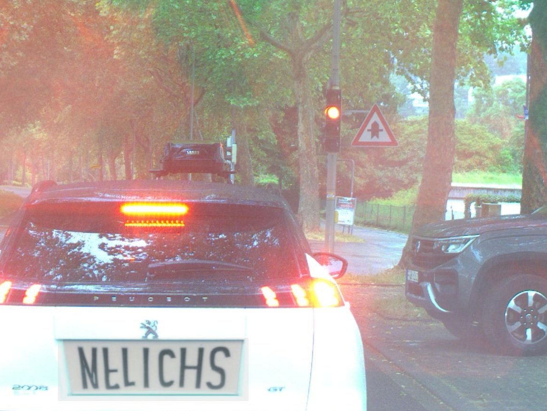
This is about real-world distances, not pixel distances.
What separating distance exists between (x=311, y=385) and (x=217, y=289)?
521 mm

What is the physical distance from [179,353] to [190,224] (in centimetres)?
49

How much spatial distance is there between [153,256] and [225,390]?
0.57 meters

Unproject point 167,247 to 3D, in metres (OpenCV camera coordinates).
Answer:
(-0.41, 0.16, 6.19)

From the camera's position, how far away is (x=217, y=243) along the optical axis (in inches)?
246

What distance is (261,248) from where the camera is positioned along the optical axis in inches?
244

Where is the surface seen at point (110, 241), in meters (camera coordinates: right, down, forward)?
(-0.62, 0.14, 6.19)

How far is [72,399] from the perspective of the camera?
20.1 feet

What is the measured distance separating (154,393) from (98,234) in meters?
0.63

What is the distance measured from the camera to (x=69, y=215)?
6292 millimetres

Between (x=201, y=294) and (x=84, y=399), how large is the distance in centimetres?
59

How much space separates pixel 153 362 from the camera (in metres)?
6.13

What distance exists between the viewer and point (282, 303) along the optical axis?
6.24 metres

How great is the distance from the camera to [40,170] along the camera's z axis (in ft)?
20.2

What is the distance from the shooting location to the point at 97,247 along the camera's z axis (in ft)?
20.4

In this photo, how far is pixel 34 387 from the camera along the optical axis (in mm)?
6146

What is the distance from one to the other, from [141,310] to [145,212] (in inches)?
14.5

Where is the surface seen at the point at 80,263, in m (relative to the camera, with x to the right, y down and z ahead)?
(-0.75, 0.22, 6.31)
